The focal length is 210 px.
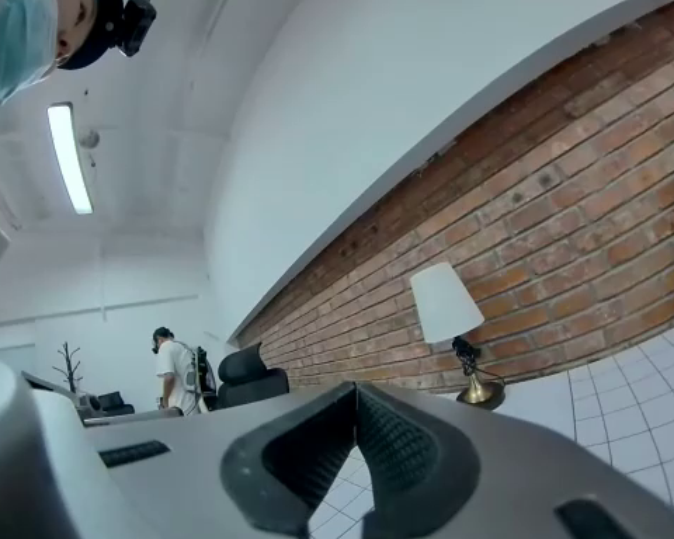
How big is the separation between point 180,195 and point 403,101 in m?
2.81

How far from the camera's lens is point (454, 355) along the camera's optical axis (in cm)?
56.9

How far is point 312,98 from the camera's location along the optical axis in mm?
802

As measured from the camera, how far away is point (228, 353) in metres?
2.55

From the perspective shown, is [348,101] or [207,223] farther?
[207,223]

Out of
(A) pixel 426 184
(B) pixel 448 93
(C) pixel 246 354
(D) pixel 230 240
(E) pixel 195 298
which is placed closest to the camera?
(B) pixel 448 93

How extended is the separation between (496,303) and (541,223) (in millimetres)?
239

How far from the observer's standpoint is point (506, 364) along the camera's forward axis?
0.45 m

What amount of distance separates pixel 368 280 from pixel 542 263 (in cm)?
58.1

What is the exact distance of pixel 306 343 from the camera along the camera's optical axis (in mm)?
1219

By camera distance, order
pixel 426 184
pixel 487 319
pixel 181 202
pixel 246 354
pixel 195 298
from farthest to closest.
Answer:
pixel 195 298, pixel 181 202, pixel 246 354, pixel 426 184, pixel 487 319

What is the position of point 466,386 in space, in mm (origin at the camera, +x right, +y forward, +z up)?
(400, 533, -363)

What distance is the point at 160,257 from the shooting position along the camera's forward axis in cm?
261.7

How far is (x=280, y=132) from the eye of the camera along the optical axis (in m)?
1.02

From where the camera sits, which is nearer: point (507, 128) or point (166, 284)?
point (507, 128)

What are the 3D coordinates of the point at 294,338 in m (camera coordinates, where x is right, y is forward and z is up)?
(-0.284, 1.338, -0.452)

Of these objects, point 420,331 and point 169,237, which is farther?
point 169,237

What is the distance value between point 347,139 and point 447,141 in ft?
1.06

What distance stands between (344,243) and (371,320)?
0.34 metres

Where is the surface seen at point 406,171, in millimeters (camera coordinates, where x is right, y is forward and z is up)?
(206, 595, 298)

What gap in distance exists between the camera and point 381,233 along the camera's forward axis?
0.76 m

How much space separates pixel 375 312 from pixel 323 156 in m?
0.63

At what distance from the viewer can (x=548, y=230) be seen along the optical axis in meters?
0.37
